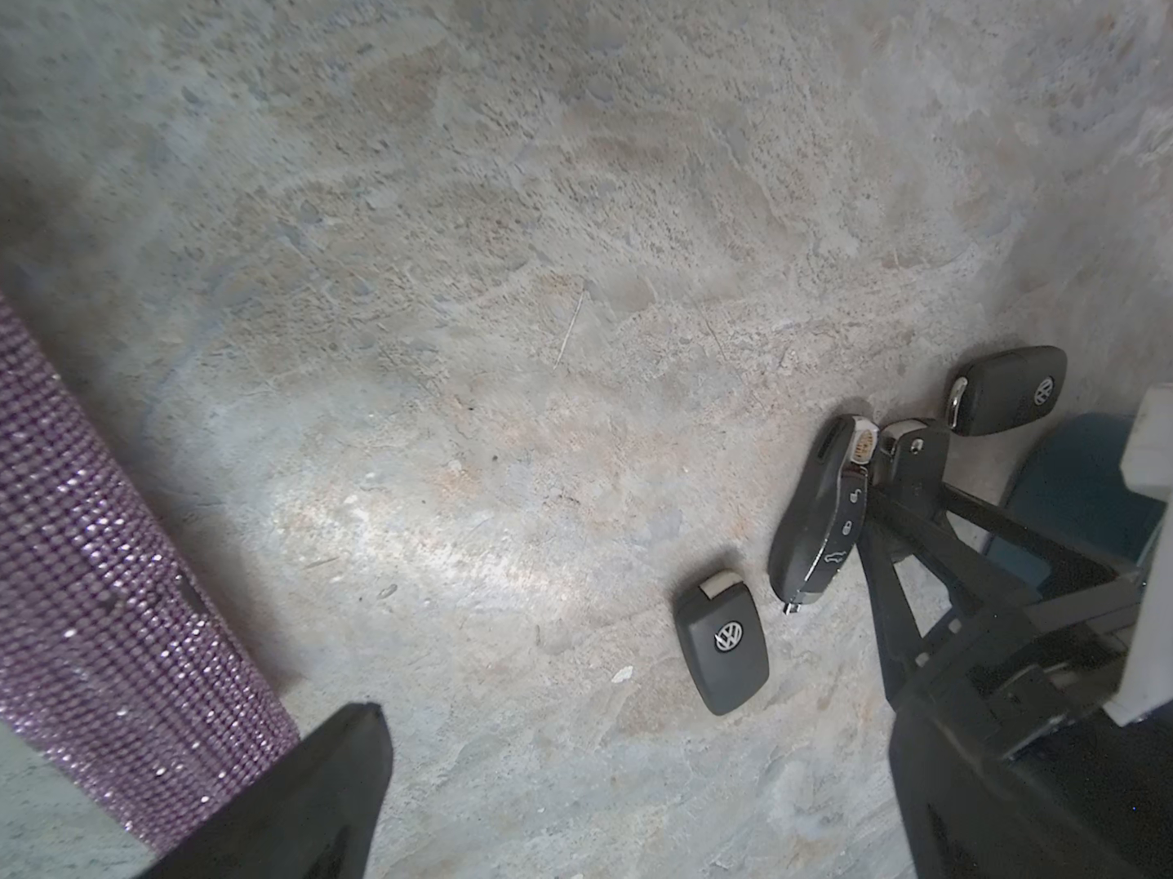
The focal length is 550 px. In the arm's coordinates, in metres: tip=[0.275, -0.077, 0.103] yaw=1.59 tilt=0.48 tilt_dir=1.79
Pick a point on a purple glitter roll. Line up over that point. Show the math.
Purple glitter roll: pixel (33, 509)
Spot straight below the gripper: (510, 483)
Error right in the picture ≈ -0.090 m
Error up in the picture ≈ 0.032 m, ignoring height (the point only appears below the landing spot because of the viewpoint)
Picture right, in the arm's axes = (cos(yaw), sin(yaw)) = (cos(1.59), sin(1.59)) = (-0.019, 1.000)
Picture up, in the arm's axes = (-sin(yaw), cos(yaw)) = (-1.000, -0.019)
Move = error right × picture right + error up × picture up = -0.090 × (-0.019, 1.000) + 0.032 × (-1.000, -0.019) = (-0.030, -0.091) m
Goal = tip + move = (0.275, -0.077) + (-0.030, -0.091) = (0.245, -0.168) m
Length of the move = √((-0.030)² + (-0.091)²) = 0.096 m
Lined up before the move (within 0.02 m)? 0.096 ≥ 0.02, so no
